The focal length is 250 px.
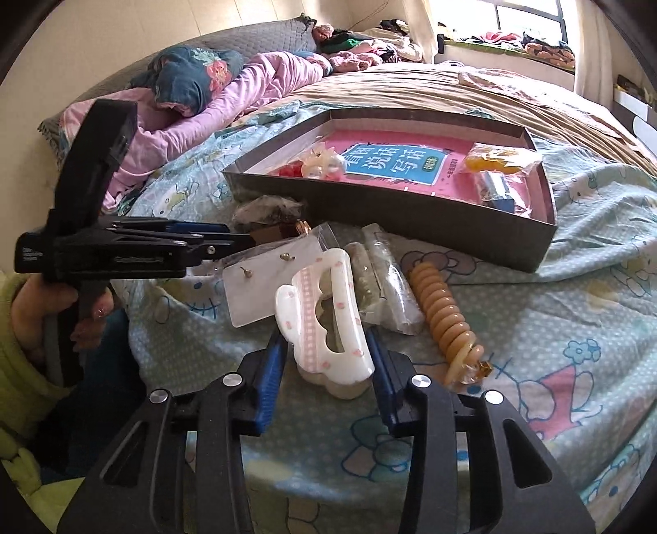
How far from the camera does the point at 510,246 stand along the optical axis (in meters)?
0.120

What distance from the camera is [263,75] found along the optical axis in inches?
29.04

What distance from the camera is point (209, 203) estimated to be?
0.281m

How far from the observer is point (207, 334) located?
144mm

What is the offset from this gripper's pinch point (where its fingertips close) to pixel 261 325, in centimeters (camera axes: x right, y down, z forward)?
(-3.9, -0.5, 1.2)

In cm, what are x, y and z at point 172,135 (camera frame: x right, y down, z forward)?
(-39.1, -34.5, 48.5)

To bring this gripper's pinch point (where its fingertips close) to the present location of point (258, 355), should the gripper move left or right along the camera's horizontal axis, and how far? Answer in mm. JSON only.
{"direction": "left", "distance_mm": 28}

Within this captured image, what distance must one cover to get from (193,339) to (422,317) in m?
0.140

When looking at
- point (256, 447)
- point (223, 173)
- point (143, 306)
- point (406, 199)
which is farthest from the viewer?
point (223, 173)

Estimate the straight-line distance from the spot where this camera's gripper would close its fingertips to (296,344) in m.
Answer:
0.027

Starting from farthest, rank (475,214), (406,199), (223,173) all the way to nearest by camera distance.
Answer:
(223,173), (406,199), (475,214)

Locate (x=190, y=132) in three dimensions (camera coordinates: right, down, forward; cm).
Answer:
(-36.3, -37.0, 53.1)

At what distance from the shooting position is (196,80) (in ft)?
1.481

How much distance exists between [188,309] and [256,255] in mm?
71

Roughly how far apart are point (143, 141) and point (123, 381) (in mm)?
519

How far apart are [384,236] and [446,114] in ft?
0.821

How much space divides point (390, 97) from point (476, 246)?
0.571 m

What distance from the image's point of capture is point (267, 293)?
0.449 feet

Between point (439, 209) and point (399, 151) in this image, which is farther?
point (399, 151)

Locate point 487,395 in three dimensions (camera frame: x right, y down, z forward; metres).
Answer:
(0.054, 0.042, 0.064)

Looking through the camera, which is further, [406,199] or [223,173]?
[223,173]

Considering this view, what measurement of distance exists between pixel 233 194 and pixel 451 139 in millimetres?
282

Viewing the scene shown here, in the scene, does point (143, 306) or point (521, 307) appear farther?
point (143, 306)

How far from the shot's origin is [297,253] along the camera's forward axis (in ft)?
0.477

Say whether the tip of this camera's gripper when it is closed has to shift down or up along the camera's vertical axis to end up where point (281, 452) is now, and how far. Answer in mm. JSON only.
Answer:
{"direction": "down", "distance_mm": 48}

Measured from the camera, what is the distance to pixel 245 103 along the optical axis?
698 millimetres

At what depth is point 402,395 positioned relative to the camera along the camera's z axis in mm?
73
